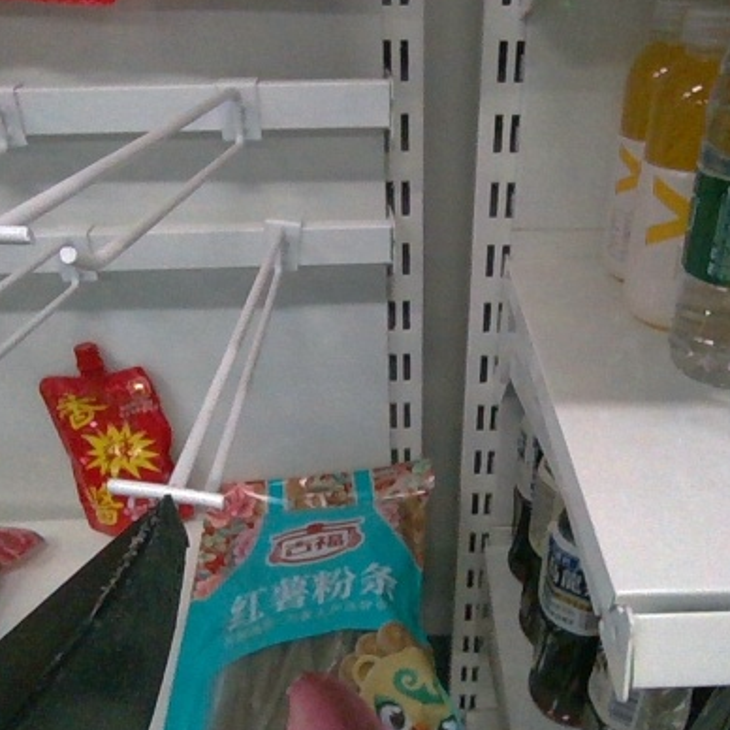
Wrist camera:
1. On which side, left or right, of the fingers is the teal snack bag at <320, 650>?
left
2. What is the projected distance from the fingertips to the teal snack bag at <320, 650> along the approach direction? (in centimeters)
25.7 cm
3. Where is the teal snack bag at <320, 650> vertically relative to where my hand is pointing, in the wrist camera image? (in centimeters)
34.1 cm down
